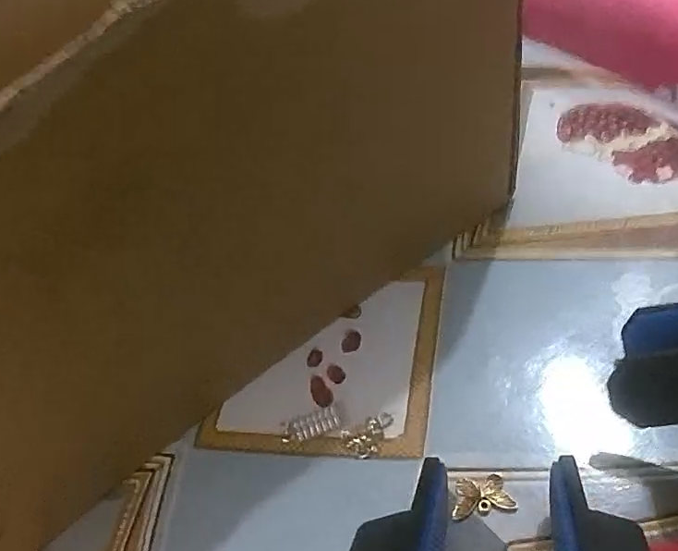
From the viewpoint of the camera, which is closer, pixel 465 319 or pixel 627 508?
pixel 627 508

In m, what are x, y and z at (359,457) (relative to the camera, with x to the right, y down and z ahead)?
(0.004, 0.047, 0.143)

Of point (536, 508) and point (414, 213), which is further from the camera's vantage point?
point (414, 213)

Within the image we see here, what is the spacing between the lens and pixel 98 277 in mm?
118

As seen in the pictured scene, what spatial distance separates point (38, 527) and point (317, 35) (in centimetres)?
15.0

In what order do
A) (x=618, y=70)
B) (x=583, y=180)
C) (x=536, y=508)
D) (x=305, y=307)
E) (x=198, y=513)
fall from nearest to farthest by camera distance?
(x=536, y=508), (x=198, y=513), (x=305, y=307), (x=583, y=180), (x=618, y=70)

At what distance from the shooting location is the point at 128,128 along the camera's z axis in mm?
104

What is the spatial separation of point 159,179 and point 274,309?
0.055m

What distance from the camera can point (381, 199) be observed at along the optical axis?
0.159 meters

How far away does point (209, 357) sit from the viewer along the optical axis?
15.2 centimetres

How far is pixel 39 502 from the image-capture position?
0.137 metres

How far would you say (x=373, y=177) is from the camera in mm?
151

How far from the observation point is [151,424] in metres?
0.151

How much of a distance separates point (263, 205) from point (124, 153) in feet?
0.130

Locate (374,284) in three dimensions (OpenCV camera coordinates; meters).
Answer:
(0.011, 0.003, 0.177)

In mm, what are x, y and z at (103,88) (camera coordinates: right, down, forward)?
(-46, -35, 96)

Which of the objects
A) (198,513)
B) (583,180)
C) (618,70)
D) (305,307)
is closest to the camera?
(198,513)

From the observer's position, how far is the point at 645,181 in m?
0.190

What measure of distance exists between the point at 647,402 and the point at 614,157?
0.405 feet

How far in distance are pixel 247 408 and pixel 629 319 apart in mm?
111

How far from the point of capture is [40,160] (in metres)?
0.096
